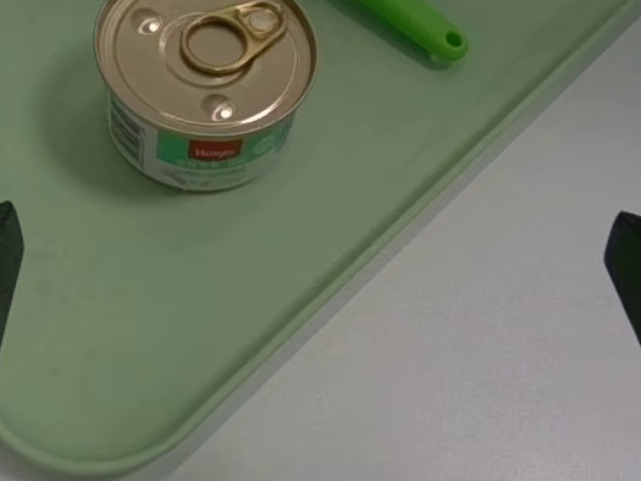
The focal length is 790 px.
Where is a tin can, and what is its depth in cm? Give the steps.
Location: (206, 47)
Endpoints: (101, 75), (313, 75)
Size in the image = 313 - 101 = 212 px
Real size ≈ 6.2 cm
Distance from the camera = focal length * real size / size in the image = 790 * 6.2 / 212 = 23.1 cm
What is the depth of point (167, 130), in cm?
21.9
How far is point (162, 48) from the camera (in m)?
0.23
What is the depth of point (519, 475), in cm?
22.7
